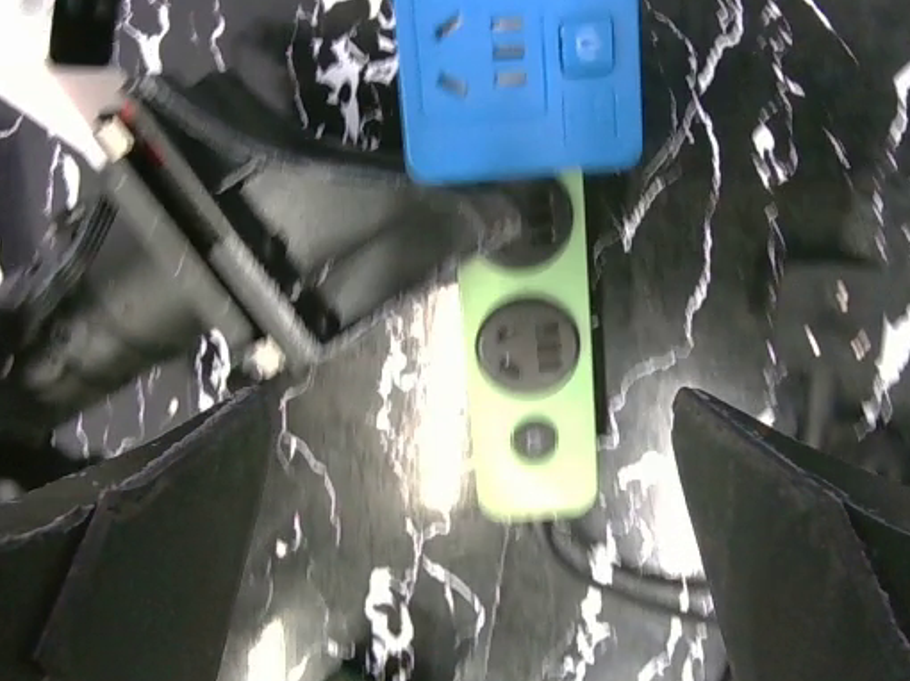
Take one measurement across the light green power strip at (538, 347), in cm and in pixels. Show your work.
Actual size ≈ 4.4 cm
Edges: (466, 351), (591, 345)
Apparent size = sqrt((591 - 466)^2 + (351 - 345)^2) = 125 px
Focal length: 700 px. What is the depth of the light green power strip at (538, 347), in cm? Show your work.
Depth = focal length * actual size / apparent size = 700 * 4.4 / 125 = 24.6 cm
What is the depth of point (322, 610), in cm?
35.0
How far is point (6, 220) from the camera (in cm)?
36.2
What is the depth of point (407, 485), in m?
0.318
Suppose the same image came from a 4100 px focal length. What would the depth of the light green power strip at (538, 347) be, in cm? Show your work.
Depth = focal length * actual size / apparent size = 4100 * 4.4 / 125 = 144.3 cm
